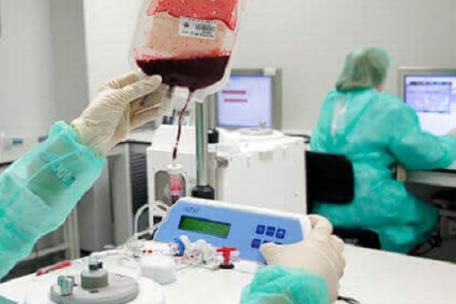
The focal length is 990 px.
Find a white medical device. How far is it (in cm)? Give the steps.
Location: (236, 167)
Endpoints: (147, 156), (304, 176)
Span in the image = √((304 − 147)² + (176 − 156)²) = 158 px
True span ≈ 36.4 cm
Depth = focal length × true span / span in the image = 990 × 36.4 / 158 = 228.1 cm
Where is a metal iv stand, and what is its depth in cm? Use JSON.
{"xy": [200, 108], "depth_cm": 186.7}
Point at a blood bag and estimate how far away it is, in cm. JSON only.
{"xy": [189, 28], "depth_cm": 155.8}
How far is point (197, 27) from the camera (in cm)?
156.0
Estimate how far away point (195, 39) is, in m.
1.564
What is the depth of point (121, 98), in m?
1.562
